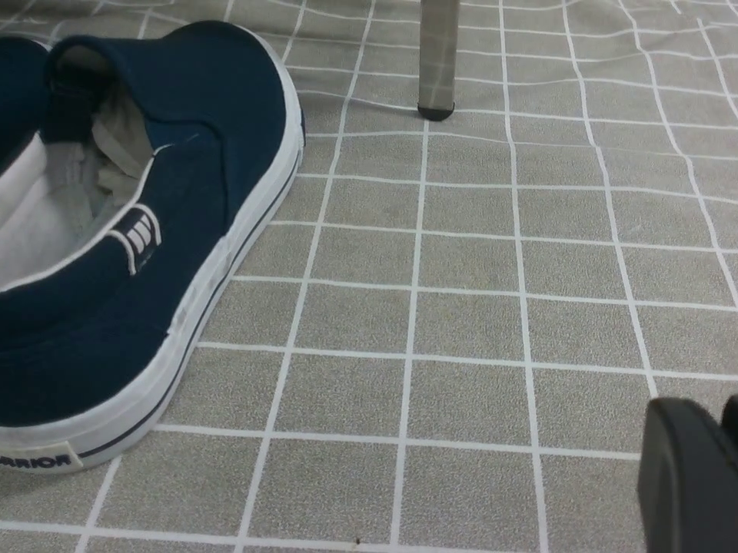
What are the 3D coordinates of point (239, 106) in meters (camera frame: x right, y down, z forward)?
(-0.060, -0.079, 0.330)

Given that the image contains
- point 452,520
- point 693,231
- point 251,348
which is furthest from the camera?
point 693,231

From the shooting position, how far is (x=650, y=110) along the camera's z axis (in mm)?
431

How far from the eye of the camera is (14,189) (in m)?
0.269

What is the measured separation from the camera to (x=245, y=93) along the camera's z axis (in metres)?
0.339

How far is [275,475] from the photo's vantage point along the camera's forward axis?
0.247 m

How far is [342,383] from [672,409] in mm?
180

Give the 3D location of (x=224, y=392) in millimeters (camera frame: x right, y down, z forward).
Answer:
(-56, 45, 274)

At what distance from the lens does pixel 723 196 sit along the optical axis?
1.200 feet

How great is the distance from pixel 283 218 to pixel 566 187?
0.499 ft

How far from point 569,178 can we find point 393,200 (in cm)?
9.9

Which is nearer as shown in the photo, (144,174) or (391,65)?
(144,174)

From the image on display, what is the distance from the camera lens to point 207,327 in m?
0.299

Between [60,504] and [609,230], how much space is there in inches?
10.50

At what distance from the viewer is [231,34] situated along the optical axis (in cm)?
36.7

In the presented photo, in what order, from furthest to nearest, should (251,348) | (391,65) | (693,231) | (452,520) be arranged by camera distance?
(391,65) → (693,231) → (251,348) → (452,520)

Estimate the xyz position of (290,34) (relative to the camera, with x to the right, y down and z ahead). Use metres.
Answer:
(-0.055, -0.172, 0.501)

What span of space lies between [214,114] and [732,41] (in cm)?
39.7

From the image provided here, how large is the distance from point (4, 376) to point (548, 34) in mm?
432

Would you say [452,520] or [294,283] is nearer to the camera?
[452,520]

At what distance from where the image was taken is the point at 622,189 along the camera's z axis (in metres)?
0.370

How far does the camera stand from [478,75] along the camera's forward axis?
462 mm

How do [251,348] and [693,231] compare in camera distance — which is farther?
[693,231]
